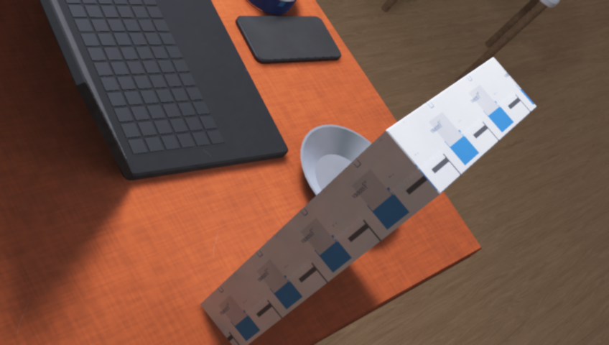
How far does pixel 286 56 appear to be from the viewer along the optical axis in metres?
0.974

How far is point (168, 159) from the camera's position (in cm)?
77.4

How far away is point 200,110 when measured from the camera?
32.84 inches

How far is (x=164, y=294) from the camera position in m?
0.702

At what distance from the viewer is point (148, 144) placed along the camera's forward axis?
76.9 cm

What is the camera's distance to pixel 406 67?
8.826 ft

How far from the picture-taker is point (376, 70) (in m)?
2.584

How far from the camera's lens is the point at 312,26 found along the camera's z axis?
1.041 m

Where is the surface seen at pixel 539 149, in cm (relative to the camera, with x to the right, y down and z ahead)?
(87.8, -8.4, 288.8)

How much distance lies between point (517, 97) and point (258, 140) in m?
0.313

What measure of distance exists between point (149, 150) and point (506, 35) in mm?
2106

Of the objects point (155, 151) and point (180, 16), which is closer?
point (155, 151)

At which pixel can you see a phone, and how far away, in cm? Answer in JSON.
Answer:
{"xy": [287, 39], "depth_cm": 99.5}

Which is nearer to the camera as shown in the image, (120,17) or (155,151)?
(155,151)

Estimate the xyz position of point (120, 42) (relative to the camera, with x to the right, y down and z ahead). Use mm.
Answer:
(-196, -139, 824)

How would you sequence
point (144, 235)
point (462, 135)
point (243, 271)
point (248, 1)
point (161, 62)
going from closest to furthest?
point (462, 135), point (243, 271), point (144, 235), point (161, 62), point (248, 1)

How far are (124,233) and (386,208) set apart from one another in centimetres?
28.0

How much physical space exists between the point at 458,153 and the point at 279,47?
466 mm
